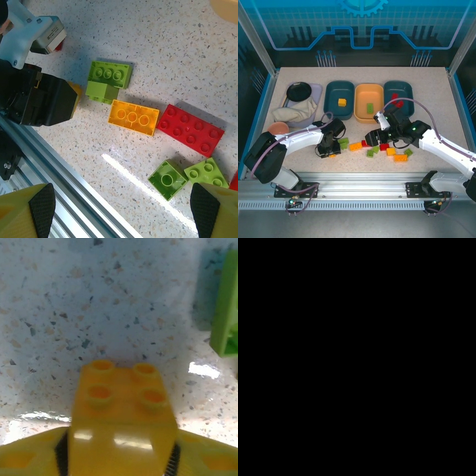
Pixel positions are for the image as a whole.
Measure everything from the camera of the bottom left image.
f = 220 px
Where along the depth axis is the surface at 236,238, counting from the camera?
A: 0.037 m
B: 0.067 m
B: 0.067 m
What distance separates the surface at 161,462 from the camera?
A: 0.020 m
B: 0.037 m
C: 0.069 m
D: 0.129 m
C: 0.069 m
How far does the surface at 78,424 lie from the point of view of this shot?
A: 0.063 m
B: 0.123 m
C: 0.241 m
A: 0.063 m
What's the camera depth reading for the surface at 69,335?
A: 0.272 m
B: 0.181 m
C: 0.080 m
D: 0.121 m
C: 0.080 m
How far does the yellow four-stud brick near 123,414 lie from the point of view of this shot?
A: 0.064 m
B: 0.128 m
A: 0.064 m
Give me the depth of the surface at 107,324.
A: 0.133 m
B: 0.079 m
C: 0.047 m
B: 0.079 m
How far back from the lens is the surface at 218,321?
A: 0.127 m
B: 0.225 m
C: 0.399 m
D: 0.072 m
D: 0.072 m
